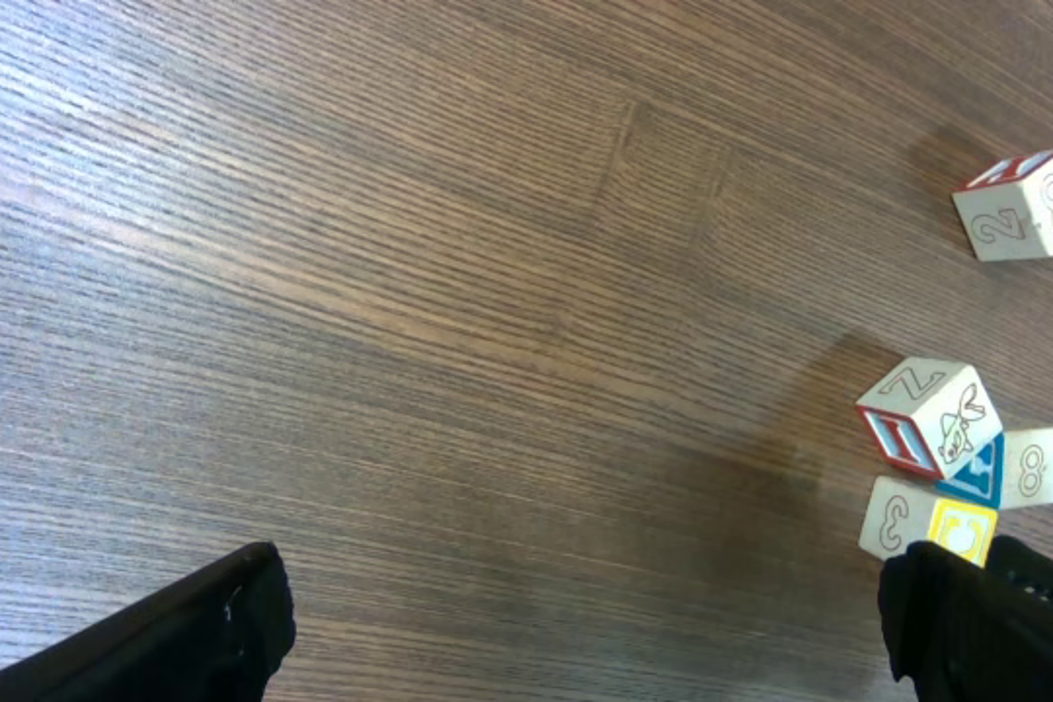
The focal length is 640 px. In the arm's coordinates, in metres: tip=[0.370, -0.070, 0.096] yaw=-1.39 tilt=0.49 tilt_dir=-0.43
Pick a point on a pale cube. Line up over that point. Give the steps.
Pale cube: at (913, 515)
Spot straight below the gripper: (493, 440)
Error right in the picture ≈ 0.142 m
Error up in the picture ≈ -0.028 m
Picture right, in the arm's axes = (cos(yaw), sin(yaw)) = (cos(-1.39), sin(-1.39)) = (0.180, -0.984)
Picture up, in the arm's axes = (-sin(yaw), cos(yaw)) = (0.984, 0.180)
Move = error right × picture right + error up × picture up = 0.142 × (0.180, -0.984) + (-0.028) × (0.984, 0.180) = (-0.002, -0.145) m
Goal = tip + move = (0.370, -0.070) + (-0.002, -0.145) = (0.368, -0.215) m
Distance to move = √((-0.002)² + (-0.145)²) = 0.145 m
Already lined up (within 0.02 m)? 0.145 ≥ 0.02, so no
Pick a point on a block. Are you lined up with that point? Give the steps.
Block: at (1026, 205)
Spot straight below the gripper: (493, 440)
Error right in the picture ≈ 0.179 m
Error up in the picture ≈ 0.079 m
Picture right, in the arm's axes = (cos(yaw), sin(yaw)) = (cos(-1.39), sin(-1.39)) = (0.180, -0.984)
Picture up, in the arm's axes = (-sin(yaw), cos(yaw)) = (0.984, 0.180)
Move = error right × picture right + error up × picture up = 0.179 × (0.180, -0.984) + 0.079 × (0.984, 0.180) = (0.110, -0.162) m
Goal = tip + move = (0.370, -0.070) + (0.110, -0.162) = (0.480, -0.232) m
Distance to move = √(0.110² + (-0.162)²) = 0.196 m
Lined up (within 0.02 m)? 0.196 ≥ 0.02, so no
